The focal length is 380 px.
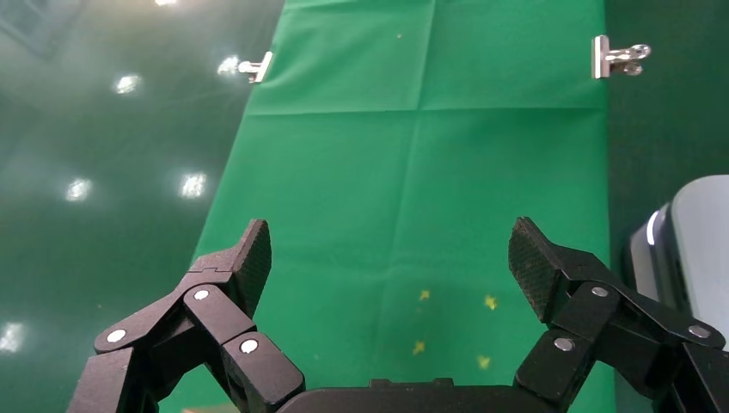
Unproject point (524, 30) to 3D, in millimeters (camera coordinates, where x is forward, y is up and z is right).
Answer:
(519, 253, 223)

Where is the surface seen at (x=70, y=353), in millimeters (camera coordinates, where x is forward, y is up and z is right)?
(533, -204, -425)

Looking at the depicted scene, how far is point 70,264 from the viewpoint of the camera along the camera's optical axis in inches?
23.28

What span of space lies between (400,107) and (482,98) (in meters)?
0.11

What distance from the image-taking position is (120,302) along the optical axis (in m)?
0.55

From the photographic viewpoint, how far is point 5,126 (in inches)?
29.38

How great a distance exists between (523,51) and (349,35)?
0.866 feet

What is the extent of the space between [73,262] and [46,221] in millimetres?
111

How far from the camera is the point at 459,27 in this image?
54.9 cm

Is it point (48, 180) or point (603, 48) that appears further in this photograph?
point (48, 180)

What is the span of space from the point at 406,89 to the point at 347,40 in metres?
0.14

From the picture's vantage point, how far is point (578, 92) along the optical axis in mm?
472

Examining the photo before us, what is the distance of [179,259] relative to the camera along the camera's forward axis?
0.56m

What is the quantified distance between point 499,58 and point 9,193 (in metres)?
0.87

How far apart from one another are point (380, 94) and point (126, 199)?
17.99 inches

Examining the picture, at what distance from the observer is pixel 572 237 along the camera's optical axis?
43.7 centimetres

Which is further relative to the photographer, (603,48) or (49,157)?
(49,157)

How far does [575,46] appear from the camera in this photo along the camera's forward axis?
49.1 cm

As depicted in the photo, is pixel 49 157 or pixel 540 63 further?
pixel 49 157

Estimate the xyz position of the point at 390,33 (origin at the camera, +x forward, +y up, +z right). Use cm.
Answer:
(57.5, 27.3, 3.9)

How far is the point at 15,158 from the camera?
0.71 meters
